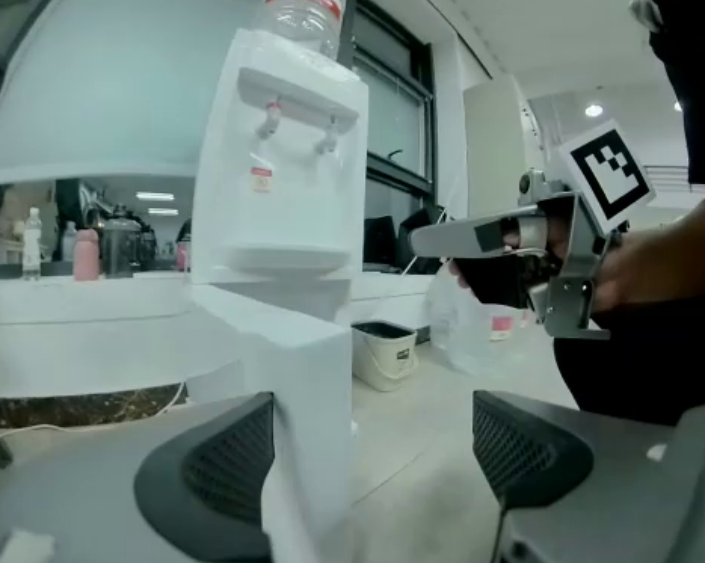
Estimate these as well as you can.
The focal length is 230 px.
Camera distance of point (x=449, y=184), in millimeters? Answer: approximately 1523 millimeters
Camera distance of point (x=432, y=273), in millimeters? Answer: approximately 1275 millimeters
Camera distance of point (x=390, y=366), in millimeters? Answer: approximately 697 millimeters
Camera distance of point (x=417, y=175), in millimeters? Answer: approximately 1494 millimeters
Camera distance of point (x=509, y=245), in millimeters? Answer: approximately 144 millimeters
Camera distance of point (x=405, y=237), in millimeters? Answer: approximately 1296 millimeters
